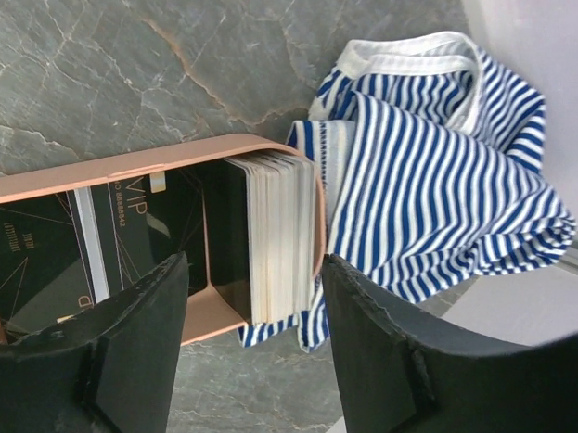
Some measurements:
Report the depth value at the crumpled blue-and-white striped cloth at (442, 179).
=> 27.4 cm.
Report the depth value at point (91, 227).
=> 18.7 cm.
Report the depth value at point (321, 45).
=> 24.0 cm.
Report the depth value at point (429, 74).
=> 28.4 cm.
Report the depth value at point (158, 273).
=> 11.5 cm.
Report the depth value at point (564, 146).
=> 34.4 cm.
